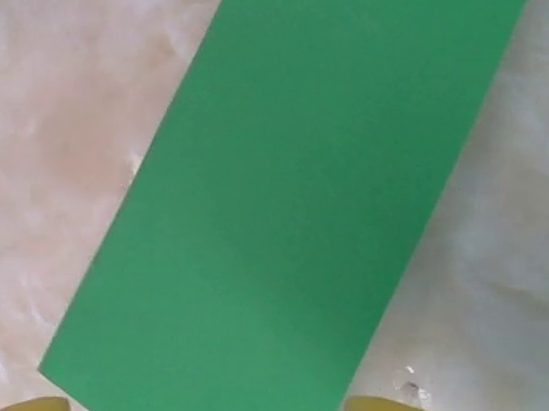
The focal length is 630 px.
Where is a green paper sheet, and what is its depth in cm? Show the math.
Position in the image: (224, 314)
Endpoints: (166, 113), (417, 238)
Apparent span = √((417 − 166)² + (238 − 113)²) = 280 px
Real span ≈ 9.8 cm
Distance from the camera = focal length × real span / apparent span = 630 × 9.8 / 280 = 22.1 cm
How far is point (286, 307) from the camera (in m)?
0.208
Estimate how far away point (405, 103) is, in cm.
21.4
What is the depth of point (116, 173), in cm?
22.8
